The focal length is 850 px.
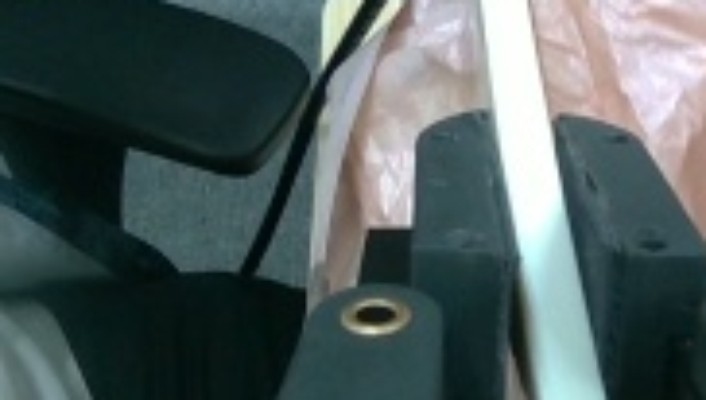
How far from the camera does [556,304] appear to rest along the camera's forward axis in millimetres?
84

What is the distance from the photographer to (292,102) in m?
0.46

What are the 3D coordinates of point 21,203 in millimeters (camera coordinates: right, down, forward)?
(-176, 1, 477)

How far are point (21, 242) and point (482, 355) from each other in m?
0.44

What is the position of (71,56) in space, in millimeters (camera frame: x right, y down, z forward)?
(-152, -79, 474)

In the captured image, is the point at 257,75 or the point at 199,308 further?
the point at 199,308

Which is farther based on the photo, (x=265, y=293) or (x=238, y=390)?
(x=265, y=293)

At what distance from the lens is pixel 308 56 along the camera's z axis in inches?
57.42

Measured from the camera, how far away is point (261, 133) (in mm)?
448

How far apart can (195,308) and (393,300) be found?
0.49 metres

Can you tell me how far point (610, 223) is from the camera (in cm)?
7.9

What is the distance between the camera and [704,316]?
6.8cm

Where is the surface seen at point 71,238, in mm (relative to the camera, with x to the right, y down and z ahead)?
(-162, 21, 516)

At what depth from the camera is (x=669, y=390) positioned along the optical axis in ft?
0.25

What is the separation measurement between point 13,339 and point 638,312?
40.9cm

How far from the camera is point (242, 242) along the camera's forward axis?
4.059 ft

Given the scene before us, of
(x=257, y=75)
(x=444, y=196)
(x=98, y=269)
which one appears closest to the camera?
(x=444, y=196)

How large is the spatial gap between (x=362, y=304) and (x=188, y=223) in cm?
121.7

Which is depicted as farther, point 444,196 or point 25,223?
point 25,223

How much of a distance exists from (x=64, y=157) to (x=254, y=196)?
0.76 m

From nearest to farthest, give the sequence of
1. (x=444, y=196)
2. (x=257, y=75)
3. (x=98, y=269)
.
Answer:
(x=444, y=196), (x=257, y=75), (x=98, y=269)

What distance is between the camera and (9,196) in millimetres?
471
